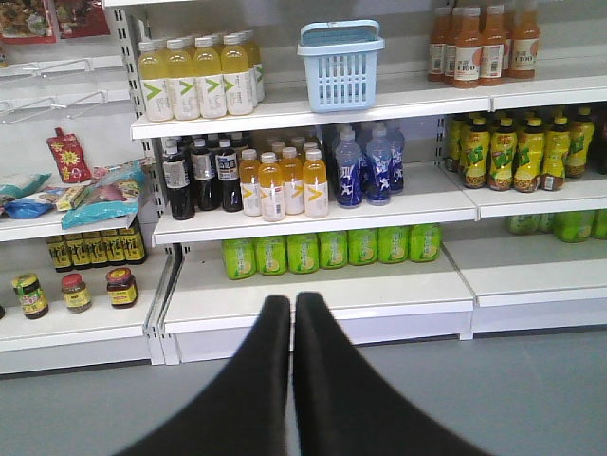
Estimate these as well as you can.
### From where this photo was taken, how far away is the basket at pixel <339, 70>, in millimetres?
around 1073 mm

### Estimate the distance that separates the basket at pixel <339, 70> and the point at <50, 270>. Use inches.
around 48 in

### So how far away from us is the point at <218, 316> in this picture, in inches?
around 53 in

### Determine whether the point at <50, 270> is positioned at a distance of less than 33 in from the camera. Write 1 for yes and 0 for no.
0

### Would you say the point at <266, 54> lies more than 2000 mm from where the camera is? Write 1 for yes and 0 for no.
0

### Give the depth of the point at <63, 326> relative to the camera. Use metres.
around 1.34 m

